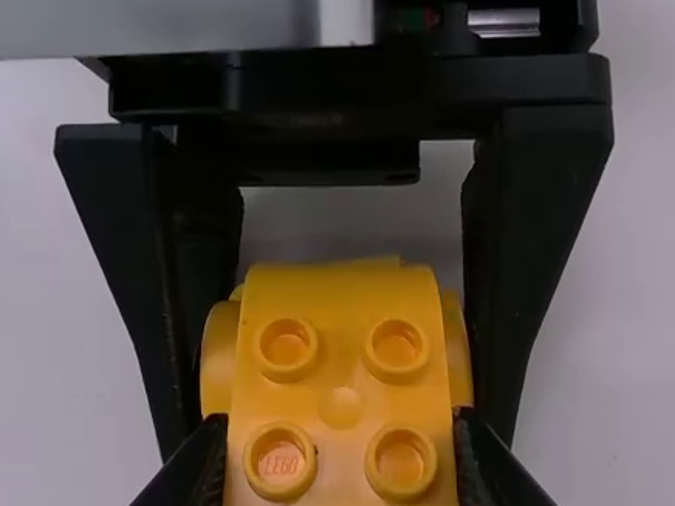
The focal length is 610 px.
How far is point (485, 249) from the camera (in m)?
0.108
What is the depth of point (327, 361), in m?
0.090
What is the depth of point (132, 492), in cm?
13.8
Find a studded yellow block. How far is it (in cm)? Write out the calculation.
Position in the image: (338, 364)
Edge pixels: (229, 423), (451, 423)
Size in pixels = 451 - 229 = 222 px
True size ≈ 3.2 cm
Distance from the camera = focal length · true size / size in pixels = 610 · 3.2 / 222 = 8.8 cm
